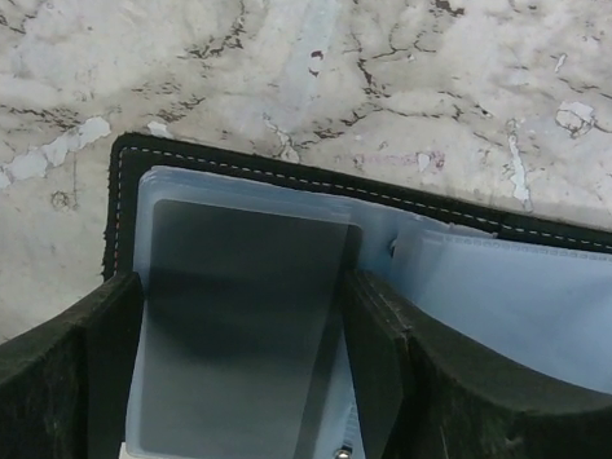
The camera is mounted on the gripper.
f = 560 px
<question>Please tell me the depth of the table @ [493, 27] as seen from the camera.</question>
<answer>12.6cm</answer>
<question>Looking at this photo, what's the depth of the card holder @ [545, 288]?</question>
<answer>13.5cm</answer>
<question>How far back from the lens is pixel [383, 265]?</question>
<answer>14.7cm</answer>
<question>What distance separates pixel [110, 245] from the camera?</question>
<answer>15.9cm</answer>
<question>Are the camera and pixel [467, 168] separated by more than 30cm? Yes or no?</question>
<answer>No</answer>
